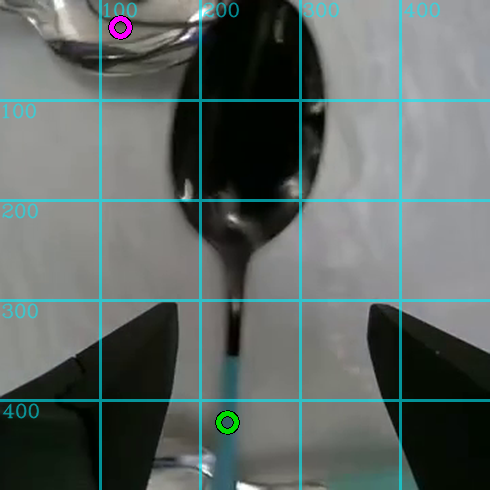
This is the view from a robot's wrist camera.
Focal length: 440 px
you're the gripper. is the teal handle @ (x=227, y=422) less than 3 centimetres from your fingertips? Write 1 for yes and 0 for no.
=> 0
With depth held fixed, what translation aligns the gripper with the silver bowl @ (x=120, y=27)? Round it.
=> Jog 4 centimetres left and 7 centimetres up.
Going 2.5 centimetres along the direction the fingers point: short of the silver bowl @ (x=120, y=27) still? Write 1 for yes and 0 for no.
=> 1
